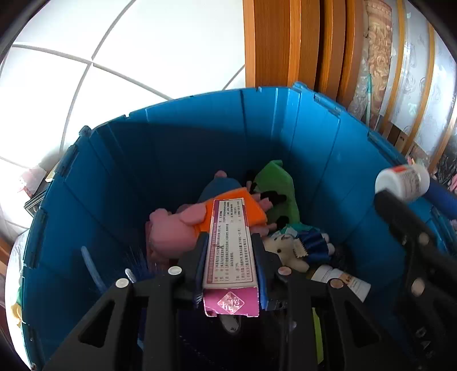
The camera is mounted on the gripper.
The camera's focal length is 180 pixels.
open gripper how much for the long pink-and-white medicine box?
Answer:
About 2.7 centimeters.
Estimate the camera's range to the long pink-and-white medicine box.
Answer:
About 9.9 centimeters.
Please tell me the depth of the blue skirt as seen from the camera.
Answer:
About 19.7 centimeters.
